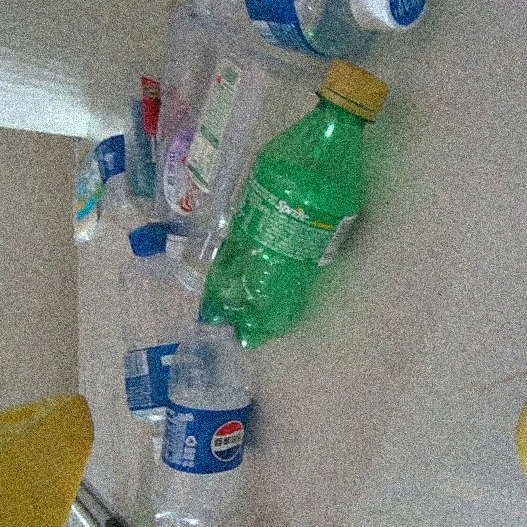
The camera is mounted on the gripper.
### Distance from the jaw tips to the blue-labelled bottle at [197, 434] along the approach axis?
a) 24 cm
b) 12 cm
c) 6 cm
b)

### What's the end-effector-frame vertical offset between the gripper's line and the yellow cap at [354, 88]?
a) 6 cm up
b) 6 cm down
a)

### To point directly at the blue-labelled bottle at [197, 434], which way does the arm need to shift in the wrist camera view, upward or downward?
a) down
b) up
a)

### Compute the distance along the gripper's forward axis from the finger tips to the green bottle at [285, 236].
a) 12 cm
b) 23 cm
a)

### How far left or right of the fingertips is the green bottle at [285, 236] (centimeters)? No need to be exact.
1 cm to the left

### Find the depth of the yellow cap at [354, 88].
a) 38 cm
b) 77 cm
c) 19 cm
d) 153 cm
c)

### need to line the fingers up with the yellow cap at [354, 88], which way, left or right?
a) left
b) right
b)

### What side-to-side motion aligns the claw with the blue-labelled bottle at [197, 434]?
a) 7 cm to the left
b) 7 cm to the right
a)

